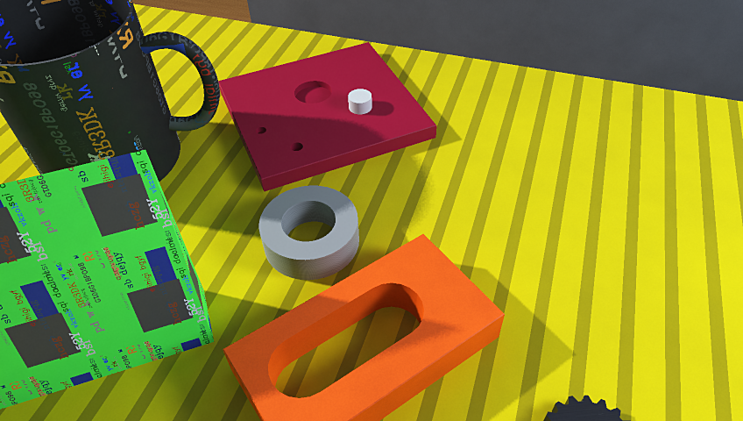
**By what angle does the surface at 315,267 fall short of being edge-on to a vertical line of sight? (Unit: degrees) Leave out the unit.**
0

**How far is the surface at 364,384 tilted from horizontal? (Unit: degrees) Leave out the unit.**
0

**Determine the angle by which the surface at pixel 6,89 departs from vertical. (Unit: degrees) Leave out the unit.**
0

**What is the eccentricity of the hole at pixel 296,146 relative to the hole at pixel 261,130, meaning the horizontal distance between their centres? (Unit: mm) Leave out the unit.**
32

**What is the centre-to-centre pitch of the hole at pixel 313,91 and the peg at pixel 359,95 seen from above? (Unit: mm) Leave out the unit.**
41

